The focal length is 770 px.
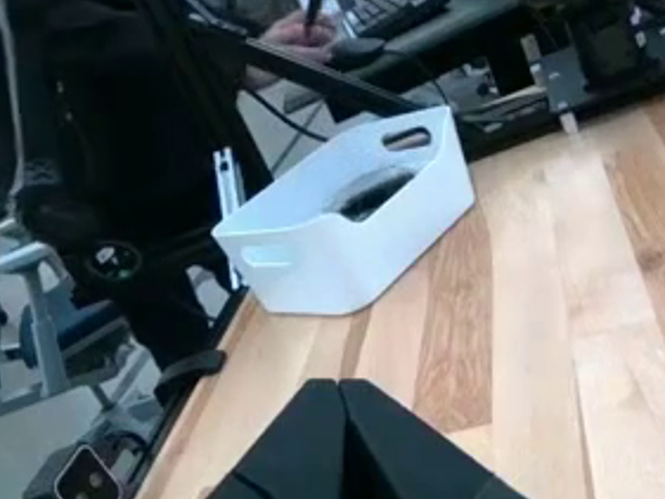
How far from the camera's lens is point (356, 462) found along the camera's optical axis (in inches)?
3.37

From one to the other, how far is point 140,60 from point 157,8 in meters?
0.08

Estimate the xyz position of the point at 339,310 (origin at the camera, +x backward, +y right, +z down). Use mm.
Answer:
(-586, 4, 47)

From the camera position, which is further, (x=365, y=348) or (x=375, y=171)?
(x=375, y=171)

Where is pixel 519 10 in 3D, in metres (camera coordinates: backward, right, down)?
(-1.084, 0.250, -0.323)

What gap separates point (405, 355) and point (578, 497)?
17.8cm

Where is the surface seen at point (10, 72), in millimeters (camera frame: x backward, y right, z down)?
(-790, -338, -186)

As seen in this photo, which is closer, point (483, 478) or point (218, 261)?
point (483, 478)

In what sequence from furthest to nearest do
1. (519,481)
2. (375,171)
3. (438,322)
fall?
1. (375,171)
2. (438,322)
3. (519,481)

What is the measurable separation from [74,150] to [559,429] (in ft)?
2.17

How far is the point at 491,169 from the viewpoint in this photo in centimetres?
72.8

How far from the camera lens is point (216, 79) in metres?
0.77

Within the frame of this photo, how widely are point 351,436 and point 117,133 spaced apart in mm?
817

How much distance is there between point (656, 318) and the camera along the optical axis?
16.17 inches

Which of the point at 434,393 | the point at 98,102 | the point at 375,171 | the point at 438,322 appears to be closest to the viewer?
the point at 434,393

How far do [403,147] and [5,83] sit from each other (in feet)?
1.43

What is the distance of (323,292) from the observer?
0.58 meters

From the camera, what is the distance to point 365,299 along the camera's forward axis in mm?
576

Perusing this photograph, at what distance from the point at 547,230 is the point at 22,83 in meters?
0.56

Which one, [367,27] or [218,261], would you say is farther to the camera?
[367,27]

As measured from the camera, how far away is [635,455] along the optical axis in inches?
13.01

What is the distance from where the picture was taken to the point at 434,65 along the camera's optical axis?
1102 mm

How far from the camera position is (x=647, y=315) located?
0.42 meters
